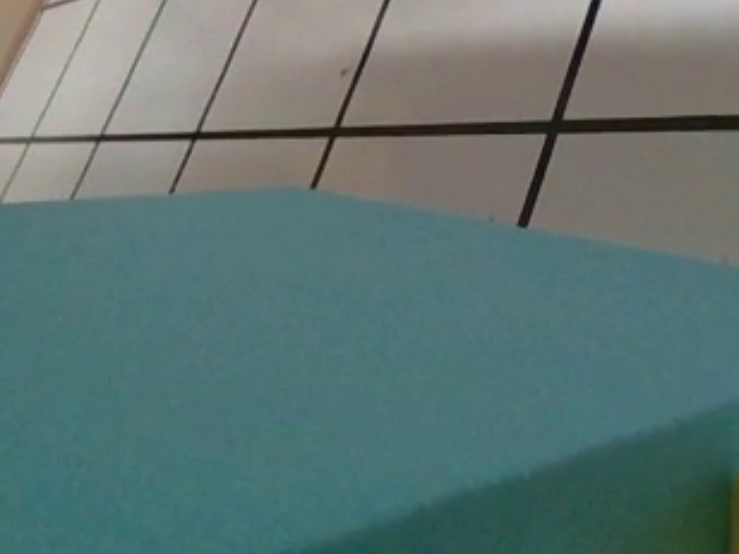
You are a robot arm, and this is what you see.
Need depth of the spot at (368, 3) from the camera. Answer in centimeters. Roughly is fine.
Measured from the camera, the spot at (368, 3) is 34cm away.

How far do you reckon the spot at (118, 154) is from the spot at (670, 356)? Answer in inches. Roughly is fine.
The spot at (118, 154) and the spot at (670, 356) are 15in apart.

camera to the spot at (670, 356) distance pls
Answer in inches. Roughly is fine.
The depth of the spot at (670, 356) is 4in.

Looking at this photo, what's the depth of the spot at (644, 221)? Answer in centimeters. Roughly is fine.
From the viewpoint of this photo, the spot at (644, 221) is 21cm away.

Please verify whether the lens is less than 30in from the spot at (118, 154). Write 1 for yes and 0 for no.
1

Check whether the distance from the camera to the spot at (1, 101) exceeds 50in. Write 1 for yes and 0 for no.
0

